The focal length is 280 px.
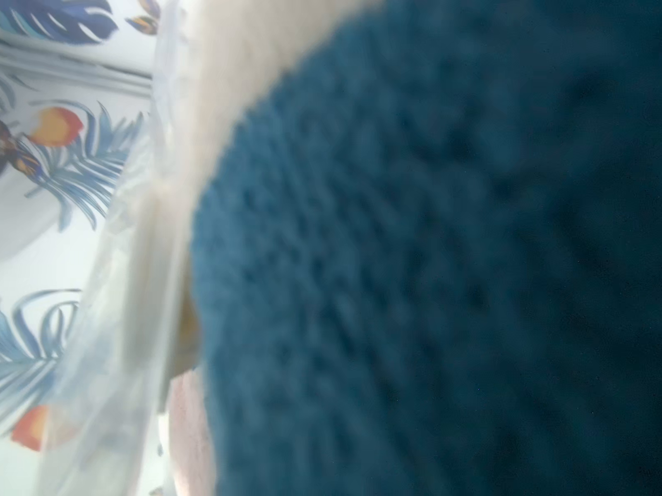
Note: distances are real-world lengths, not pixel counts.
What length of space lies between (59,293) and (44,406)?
183mm

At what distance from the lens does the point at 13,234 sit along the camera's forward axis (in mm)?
471

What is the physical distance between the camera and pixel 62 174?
20.41 inches

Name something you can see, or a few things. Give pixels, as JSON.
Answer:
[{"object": "blue terry towel", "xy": [410, 258]}]

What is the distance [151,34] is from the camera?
50.0 cm

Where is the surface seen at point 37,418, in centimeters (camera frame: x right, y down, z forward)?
(-50.4, 27.2, 46.5)

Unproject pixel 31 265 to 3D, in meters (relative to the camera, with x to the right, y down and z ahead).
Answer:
(-0.535, 0.029, 0.481)

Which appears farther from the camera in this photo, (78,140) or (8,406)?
(78,140)

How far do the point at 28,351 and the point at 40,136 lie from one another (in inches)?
14.42

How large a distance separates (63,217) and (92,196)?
0.06m

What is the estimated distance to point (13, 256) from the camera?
0.47 metres

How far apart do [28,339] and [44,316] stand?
1.55 inches

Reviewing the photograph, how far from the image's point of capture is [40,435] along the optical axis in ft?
1.53

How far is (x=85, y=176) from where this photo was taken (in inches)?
21.15

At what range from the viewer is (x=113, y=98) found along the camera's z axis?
1.887 ft

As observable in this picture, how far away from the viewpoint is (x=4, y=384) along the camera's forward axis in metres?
0.45
